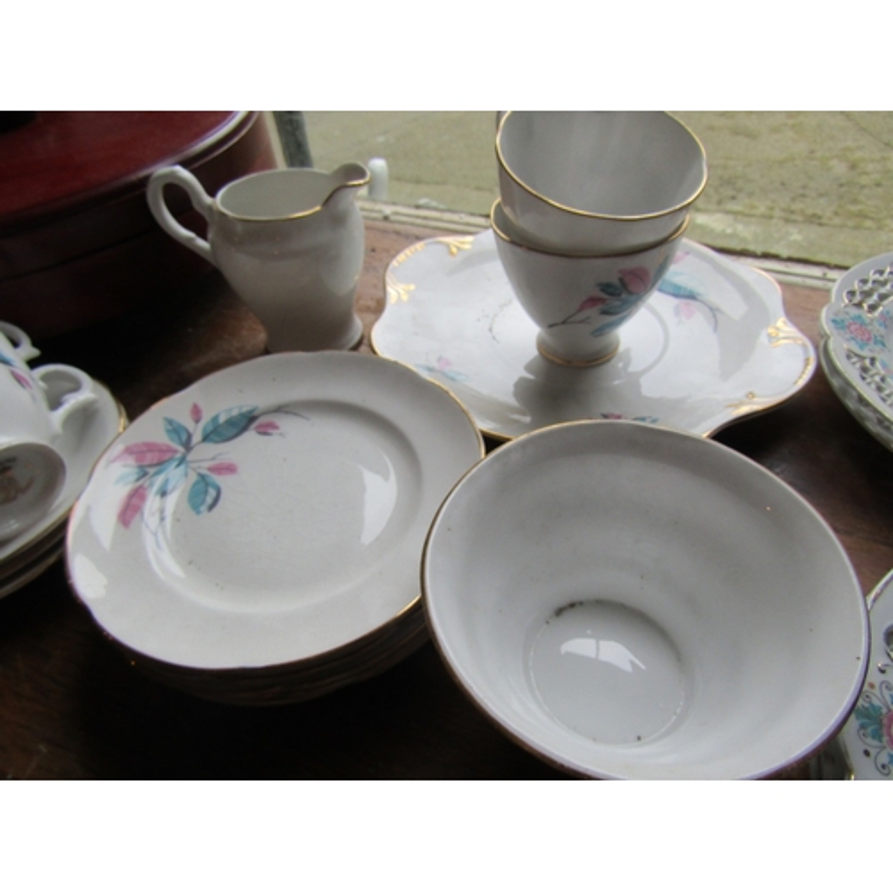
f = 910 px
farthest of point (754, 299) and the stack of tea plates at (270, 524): point (754, 299)
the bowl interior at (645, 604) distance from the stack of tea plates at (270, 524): 14.1 cm
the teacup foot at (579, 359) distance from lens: 40.0 cm
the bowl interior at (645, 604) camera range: 32.5 cm
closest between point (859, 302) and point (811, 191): point (859, 302)
